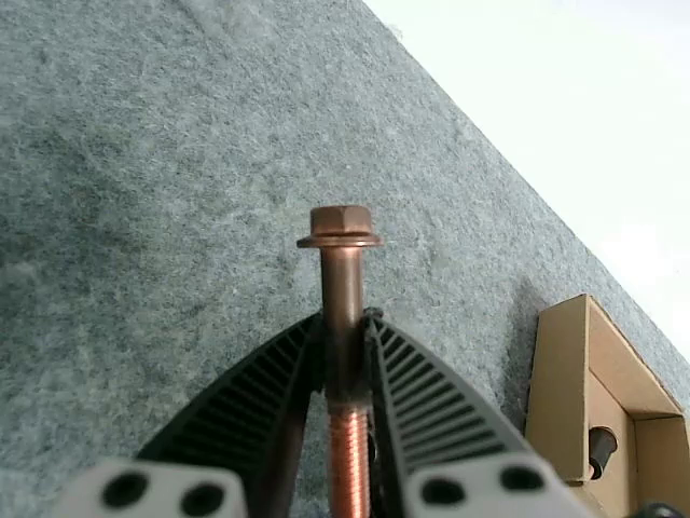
between the spot at <527, 212> and the spot at <85, 432> which is further from camera
Answer:
spot at <527, 212>
Depth to the spot at <382, 130>, please. (in m) Just the number.
Answer:
0.337
In this image, is the spot at <390, 400> over 0.23 meters away from the camera? Answer yes or no.
Answer:
No
the spot at <444, 36> further from lens than the spot at <440, 285>
Answer yes or no.
Answer:
Yes
Depth to the spot at <299, 117>, please. (in m) Just the number.
Answer:
0.281
